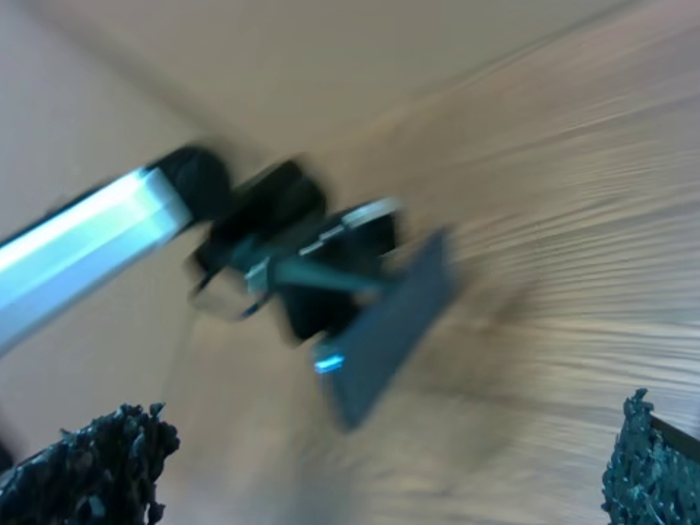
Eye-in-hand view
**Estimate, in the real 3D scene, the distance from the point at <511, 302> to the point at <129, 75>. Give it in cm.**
It's about 90.9 cm.

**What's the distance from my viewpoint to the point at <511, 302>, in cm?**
It's about 45.7 cm away.

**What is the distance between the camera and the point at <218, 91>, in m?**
I'd estimate 0.944 m.

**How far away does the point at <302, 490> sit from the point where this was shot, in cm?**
About 56.6 cm.

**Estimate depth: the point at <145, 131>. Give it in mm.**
The depth is 1001 mm.

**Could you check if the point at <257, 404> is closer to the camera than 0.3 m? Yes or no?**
no

